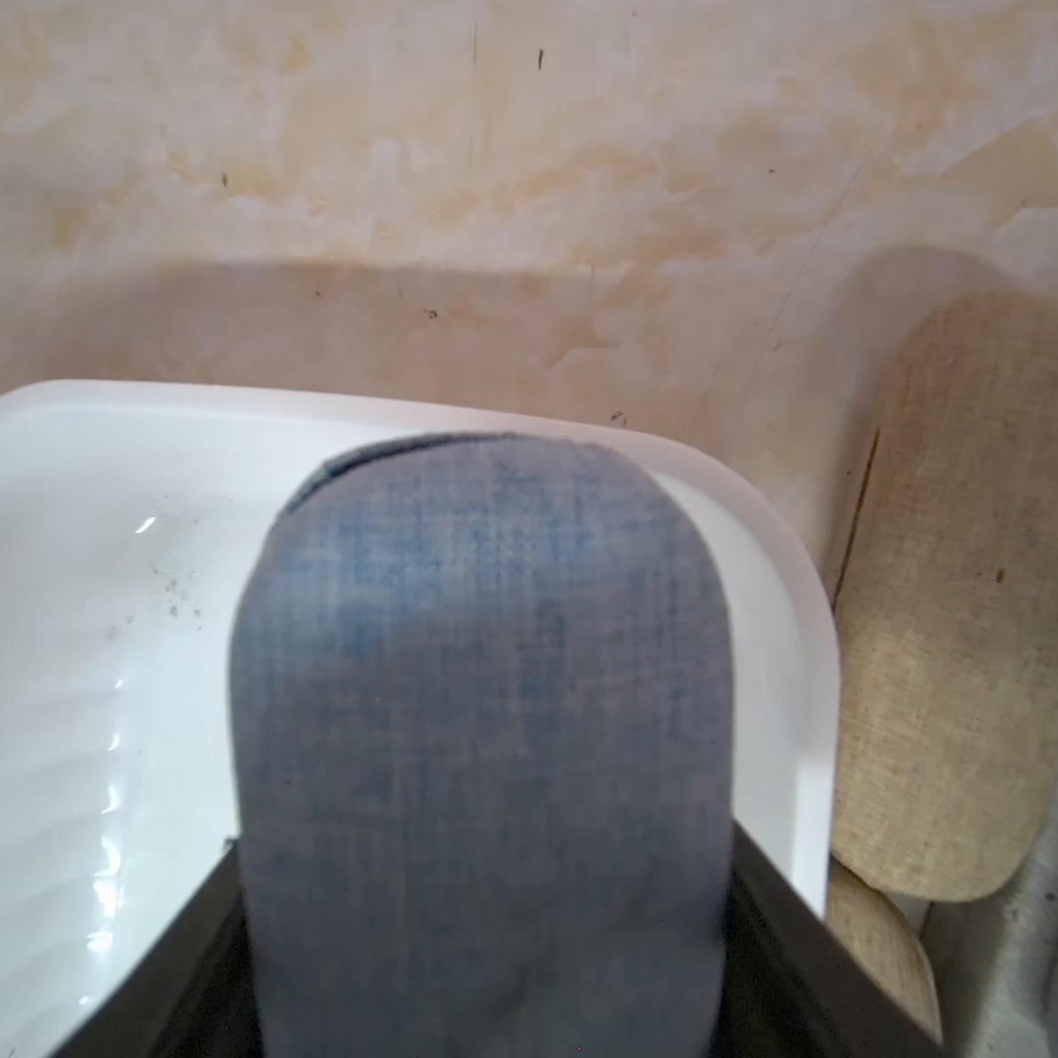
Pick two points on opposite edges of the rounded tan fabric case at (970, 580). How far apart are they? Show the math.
True size ≈ 15.8 cm
Edge pixels: (913, 895), (1023, 296)
Apparent size = √((1023 - 913)² + (895 - 296)²) = 609 px
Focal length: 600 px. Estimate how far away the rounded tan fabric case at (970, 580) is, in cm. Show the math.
Depth = focal length × true size / apparent size = 600 × 15.8 / 609 = 15.6 cm
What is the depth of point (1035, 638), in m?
0.156
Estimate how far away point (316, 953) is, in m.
0.062
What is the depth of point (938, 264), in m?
0.198
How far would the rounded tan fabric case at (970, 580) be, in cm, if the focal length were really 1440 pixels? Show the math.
Depth = focal length × true size / apparent size = 1440 × 15.8 / 609 = 37.4 cm
